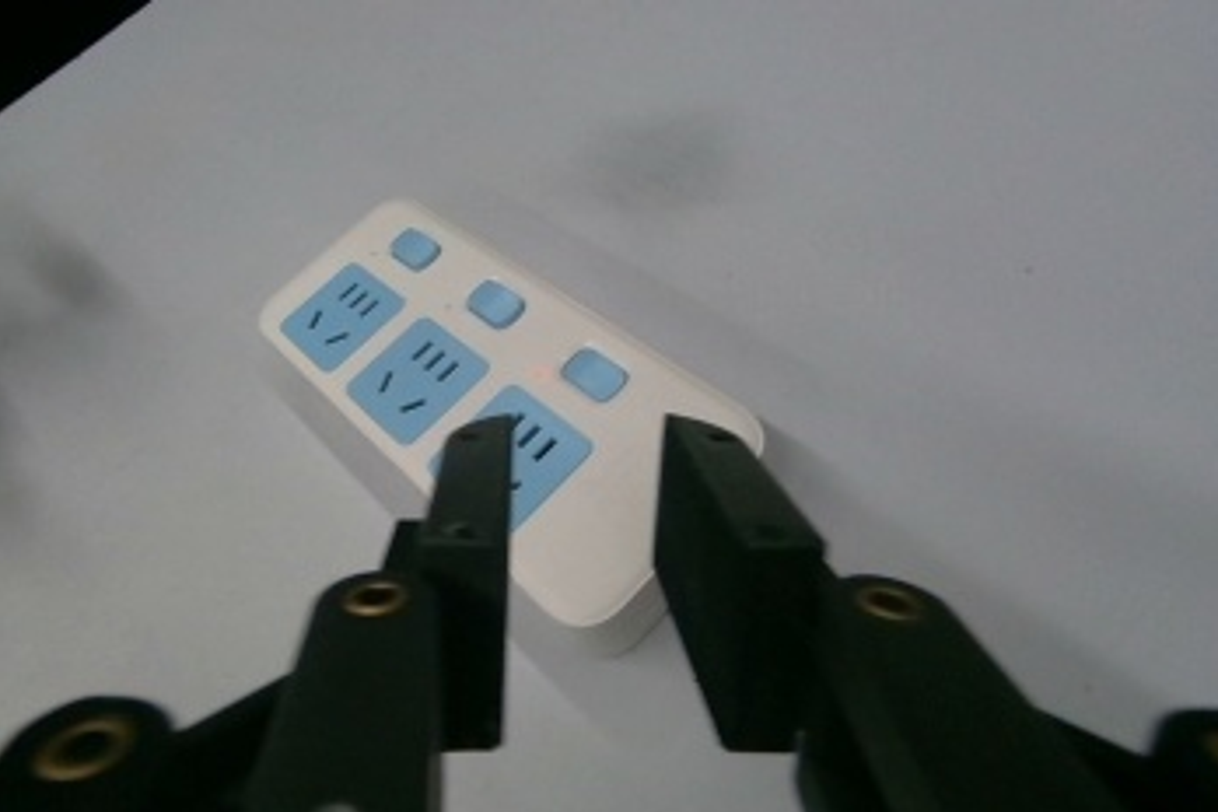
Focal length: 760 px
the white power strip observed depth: 24 centimetres.
